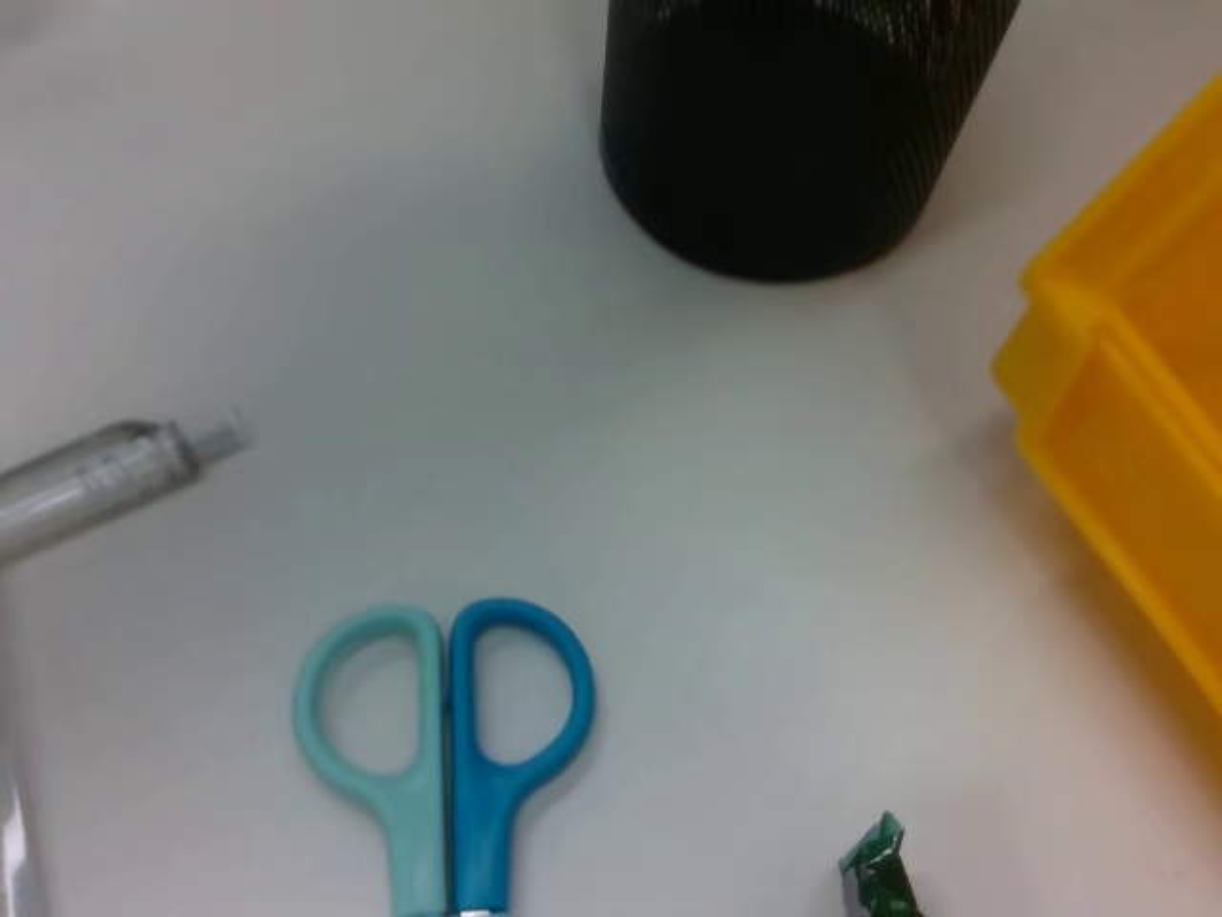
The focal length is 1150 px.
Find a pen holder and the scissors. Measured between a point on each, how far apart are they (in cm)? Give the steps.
Pen holder: at (778, 132), depth ~ 22.2 cm
Scissors: at (489, 791), depth ~ 20.2 cm
Difference across the image ~ 13.1 cm
Depth difference = 22.2 - 20.2 = 2.0 cm
Distance = sqrt(difference across the image**2 + depth difference**2) = sqrt(13.1**2 + 2.0**2) = 13.3 cm
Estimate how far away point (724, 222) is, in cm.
24.6
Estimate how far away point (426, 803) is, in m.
0.200
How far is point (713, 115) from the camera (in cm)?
22.3
